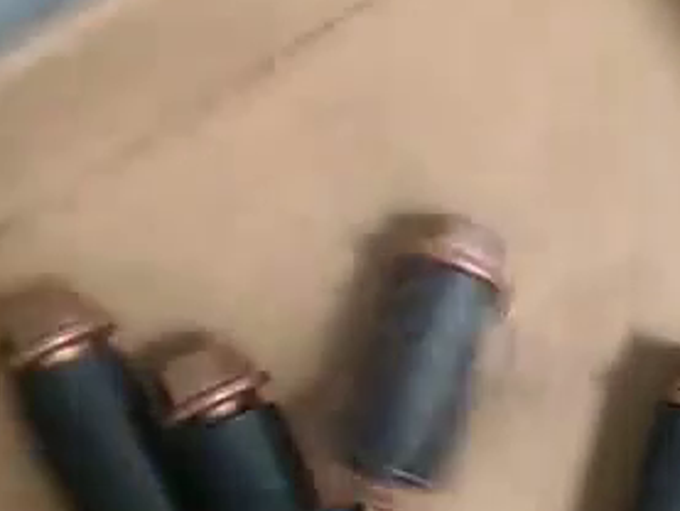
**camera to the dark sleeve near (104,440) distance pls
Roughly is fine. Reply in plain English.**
Depth: 18 cm.

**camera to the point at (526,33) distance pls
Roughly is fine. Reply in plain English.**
Depth: 19 cm.

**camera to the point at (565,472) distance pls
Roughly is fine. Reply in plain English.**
Depth: 18 cm.

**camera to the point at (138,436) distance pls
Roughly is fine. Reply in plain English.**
Depth: 18 cm.

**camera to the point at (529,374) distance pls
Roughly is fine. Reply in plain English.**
Depth: 19 cm.

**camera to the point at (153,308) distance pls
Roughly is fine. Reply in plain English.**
Depth: 20 cm.

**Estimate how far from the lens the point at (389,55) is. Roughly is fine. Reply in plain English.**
About 20 cm from the camera.

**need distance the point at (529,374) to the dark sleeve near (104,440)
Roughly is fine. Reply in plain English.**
~7 cm

